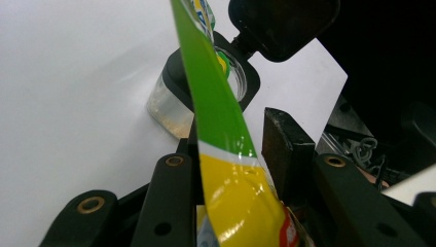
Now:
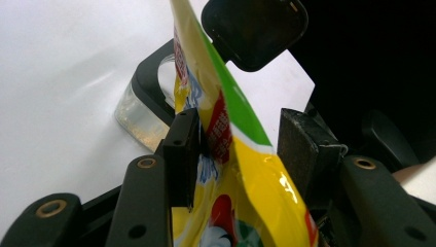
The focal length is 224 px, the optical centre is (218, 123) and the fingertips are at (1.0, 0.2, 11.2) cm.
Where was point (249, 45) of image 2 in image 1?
[276, 35]
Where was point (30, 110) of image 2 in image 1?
[72, 103]
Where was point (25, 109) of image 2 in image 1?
[68, 103]
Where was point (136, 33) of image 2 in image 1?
[165, 29]
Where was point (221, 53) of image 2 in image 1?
[248, 44]
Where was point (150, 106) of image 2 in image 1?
[180, 97]
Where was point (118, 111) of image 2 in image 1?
[150, 103]
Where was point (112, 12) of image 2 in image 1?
[143, 10]
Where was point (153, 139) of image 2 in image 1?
[183, 130]
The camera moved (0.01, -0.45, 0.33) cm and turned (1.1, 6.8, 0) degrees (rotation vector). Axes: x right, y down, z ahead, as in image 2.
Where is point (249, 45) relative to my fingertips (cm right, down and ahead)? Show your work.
Match in image 1: (276, 35)
Lens distortion: small
Corrected for the turn = (276, 35) rotated by (-1.1, -6.8, 0) degrees = (248, 42)
Disparity in y = 42 - 45 = -3 px, too small to triangulate
Estimated depth ~ 19.5 cm
Right of the camera = (x - centre x) * depth / focal length = (249 - 218) * 19.5 / 224 = 2.7 cm
Down from the camera = (y - centre y) * depth / focal length = (45 - 123) * 19.5 / 224 = -6.8 cm
From the fingertips = (right, down, depth) - fingertips = (2.7, -6.8, 19.5) - (1.0, 0.2, 11.2) = (1.7, -7.0, 8.3) cm
Between the fingers? no
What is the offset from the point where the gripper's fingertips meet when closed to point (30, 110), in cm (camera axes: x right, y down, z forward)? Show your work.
Match in image 1: (72, 103)
Lens distortion: small
Corrected for the turn = (72, 103) rotated by (-1.1, -6.8, 0) degrees = (31, 106)
Disparity in y = 106 - 110 = -4 px, too small to triangulate
Estimated depth ~ 18.4 cm
Right of the camera ~ -15.6 cm
Down from the camera ~ -1.1 cm
From the fingertips = (right, down, depth) - fingertips = (-15.6, -1.1, 18.4) - (1.0, 0.2, 11.2) = (-16.6, -1.3, 7.2) cm
Between the fingers? no
